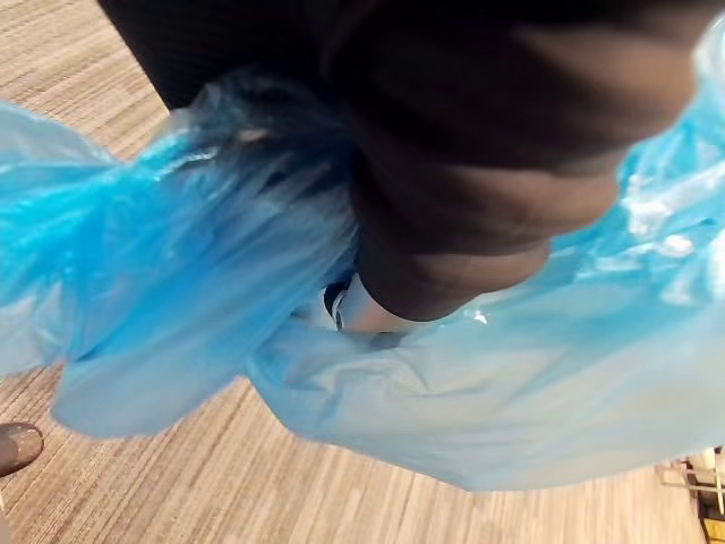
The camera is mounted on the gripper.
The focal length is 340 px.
**Question:** In this picture, how far from the camera is the spot at (323, 79)? Give it in centimetres. Tell me briefly.
**Answer:** About 6.4cm from the camera.

**Question:** Which is farther from the spot the photo was taken from, the spot at (215, 78) or the spot at (153, 442)? Tell me briefly.
**Answer:** The spot at (153, 442) is the more distant one.

**Question:** Tell me the distance between the spot at (153, 442) and the spot at (215, 78). Give it in centimetres. Tell me briefly.
**Answer:** About 69.8cm.

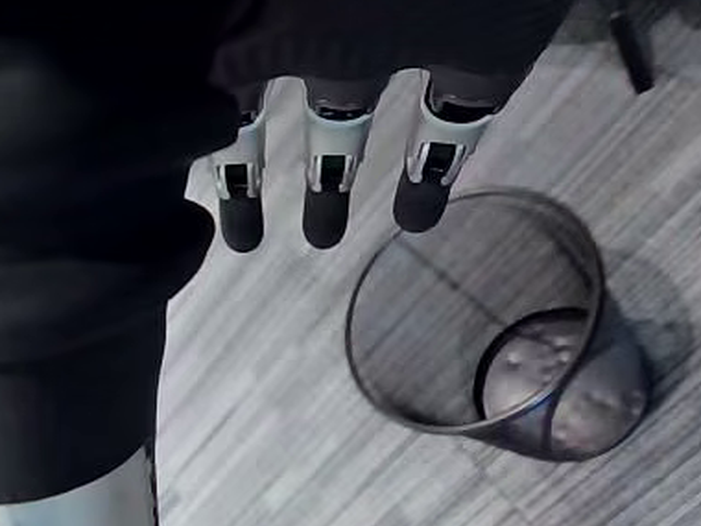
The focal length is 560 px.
**Question:** In this picture, how far from the camera is the spot at (681, 377)? Give it in centimetres. Tell me briefly.
**Answer:** About 64.4cm from the camera.

**Question:** Which is farther from the spot the photo was taken from, the spot at (428, 87) or the spot at (331, 218)? Tell me briefly.
**Answer:** The spot at (331, 218) is the more distant one.

**Question:** Tell me the distance between the spot at (331, 218) and the spot at (67, 296). Give it in centimetres. Tell me briefly.
**Answer:** About 16.3cm.

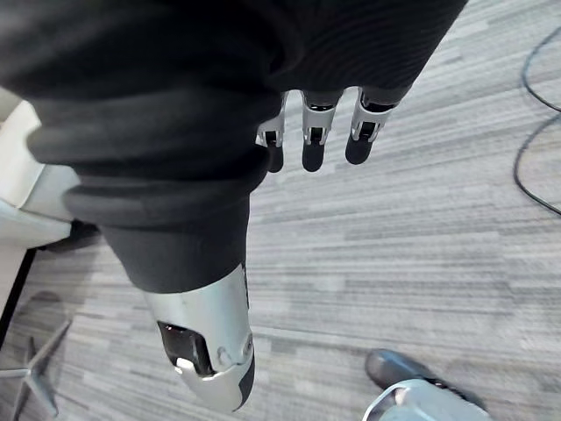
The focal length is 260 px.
**Question:** In this picture, how far from the camera is the spot at (53, 325)? Give it in centimetres. Tell me briefly.
**Answer:** About 116.1cm from the camera.

**Question:** Which is farther from the spot the photo was taken from, the spot at (344, 226) or the spot at (431, 258)? Tell me briefly.
**Answer:** The spot at (344, 226) is the more distant one.

**Question:** Tell me the distance between the spot at (344, 226) and the spot at (479, 226). Give it in centimetres. Tell me briefly.
**Answer:** About 28.3cm.

